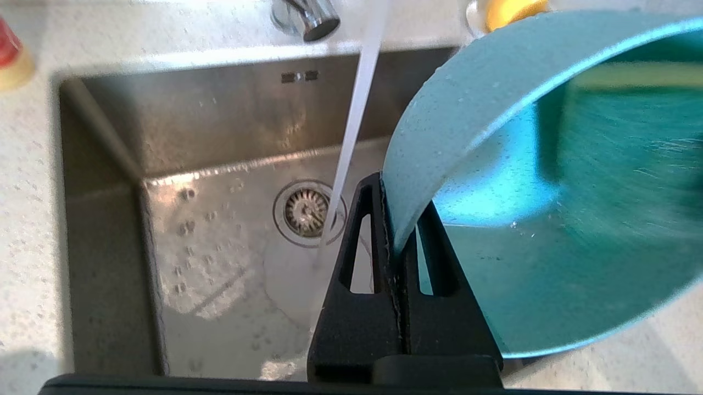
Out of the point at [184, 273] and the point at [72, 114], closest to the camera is the point at [72, 114].
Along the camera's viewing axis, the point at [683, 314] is 389mm out.
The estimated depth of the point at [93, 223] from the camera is 350mm.
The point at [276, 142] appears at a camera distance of 567mm.
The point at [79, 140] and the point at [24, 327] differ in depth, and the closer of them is the point at [24, 327].
